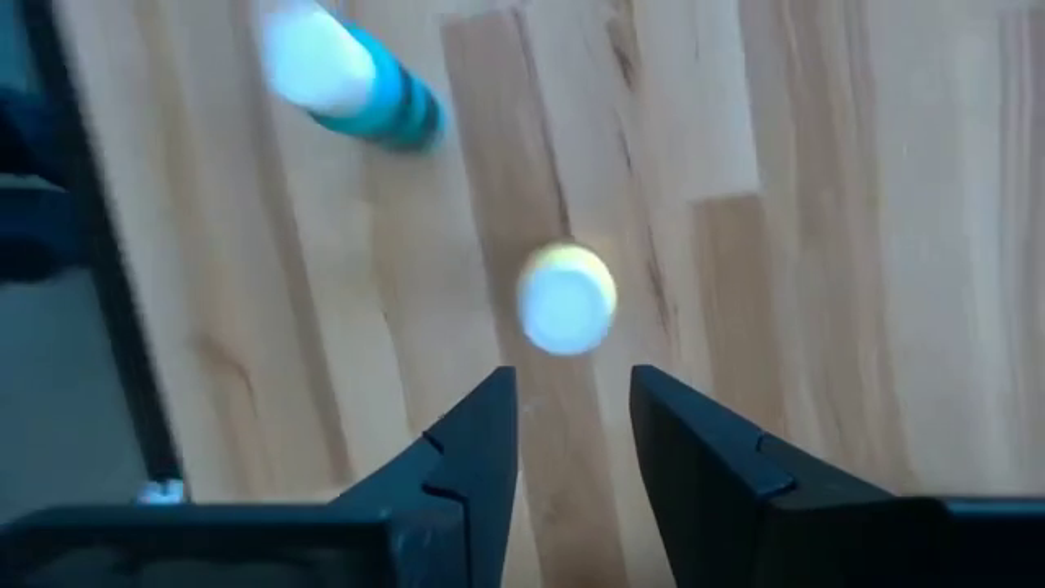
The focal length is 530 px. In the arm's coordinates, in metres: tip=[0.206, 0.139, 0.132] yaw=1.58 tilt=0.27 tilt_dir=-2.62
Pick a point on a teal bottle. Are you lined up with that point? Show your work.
Teal bottle: pixel (353, 74)
Going straight down, the gripper lands at: (590, 339)
Offset right in the picture: about -0.070 m
Offset up in the picture: about 0.077 m
Picture right, in the arm's axes = (cos(yaw), sin(yaw)) = (cos(1.58), sin(1.58)) = (-0.009, 1.000)
Picture up, in the arm's axes = (-sin(yaw), cos(yaw)) = (-1.000, -0.009)
Move = offset right * picture right + offset up * picture up = -0.070 * (-0.009, 1.000) + 0.077 * (-1.000, -0.009) = (-0.076, -0.071) m
Goal = tip + move = (0.206, 0.139) + (-0.076, -0.071) = (0.130, 0.068) m
Distance to move = sqrt((-0.076)^2 + (-0.071)^2) = 0.104 m
Lined up (within 0.02 m)? 0.104 >= 0.02, so no
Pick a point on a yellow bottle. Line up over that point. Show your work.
Yellow bottle: pixel (569, 301)
Going straight down, the gripper lands at: (590, 339)
Offset right in the picture: about -0.006 m
Offset up in the picture: about 0.011 m
Picture right, in the arm's axes = (cos(yaw), sin(yaw)) = (cos(1.58), sin(1.58)) = (-0.009, 1.000)
Picture up, in the arm's axes = (-sin(yaw), cos(yaw)) = (-1.000, -0.009)
Move = offset right * picture right + offset up * picture up = -0.006 * (-0.009, 1.000) + 0.011 * (-1.000, -0.009) = (-0.011, -0.006) m
Goal = tip + move = (0.206, 0.139) + (-0.011, -0.006) = (0.195, 0.133) m
Distance to move = sqrt((-0.011)^2 + (-0.006)^2) = 0.013 m
Lined up before the move (within 0.02 m)? 0.013 < 0.02, so yes
